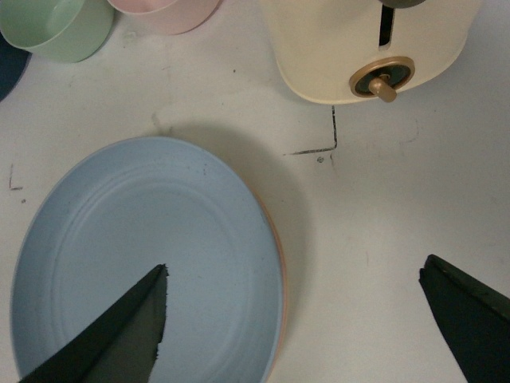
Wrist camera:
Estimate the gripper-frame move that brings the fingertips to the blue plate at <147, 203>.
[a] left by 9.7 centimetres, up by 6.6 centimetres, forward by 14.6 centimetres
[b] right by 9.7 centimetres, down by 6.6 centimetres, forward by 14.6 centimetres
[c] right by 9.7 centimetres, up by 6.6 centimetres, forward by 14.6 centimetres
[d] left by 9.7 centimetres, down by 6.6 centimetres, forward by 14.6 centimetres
[d] left by 9.7 centimetres, down by 6.6 centimetres, forward by 14.6 centimetres

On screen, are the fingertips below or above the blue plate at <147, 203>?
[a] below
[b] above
[a] below

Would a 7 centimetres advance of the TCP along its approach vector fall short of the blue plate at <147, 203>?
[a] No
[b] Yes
[b] Yes

